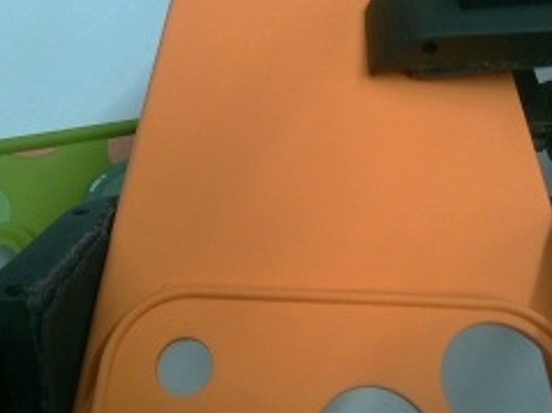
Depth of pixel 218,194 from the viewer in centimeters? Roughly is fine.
8
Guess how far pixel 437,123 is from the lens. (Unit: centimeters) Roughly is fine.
9
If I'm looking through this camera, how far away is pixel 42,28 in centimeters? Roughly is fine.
22
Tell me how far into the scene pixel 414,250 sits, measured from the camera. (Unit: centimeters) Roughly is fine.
7
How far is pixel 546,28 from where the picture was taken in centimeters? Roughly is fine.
8
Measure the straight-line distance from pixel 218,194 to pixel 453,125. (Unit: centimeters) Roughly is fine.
4
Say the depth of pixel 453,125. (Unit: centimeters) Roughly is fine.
9
